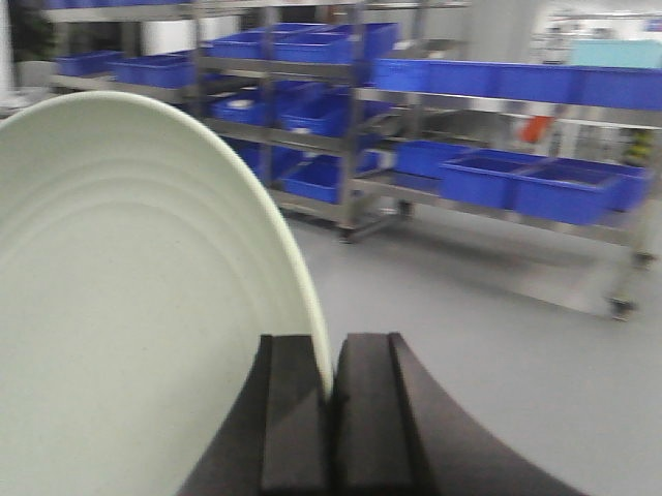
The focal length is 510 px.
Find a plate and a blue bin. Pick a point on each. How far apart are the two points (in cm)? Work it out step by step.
Plate: at (150, 258), depth ~ 17.0 cm
Blue bin: at (419, 155), depth ~ 259.3 cm
Offset across the image ~ 65.1 cm
Depth offset = 259.3 - 17.0 = 242.3 cm
Distance = sqrt(offset across the image**2 + depth offset**2) = sqrt(65.1**2 + 242.3**2) = 250.9 cm
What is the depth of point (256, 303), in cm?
15.2
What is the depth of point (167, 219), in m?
0.167
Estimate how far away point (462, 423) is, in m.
0.083
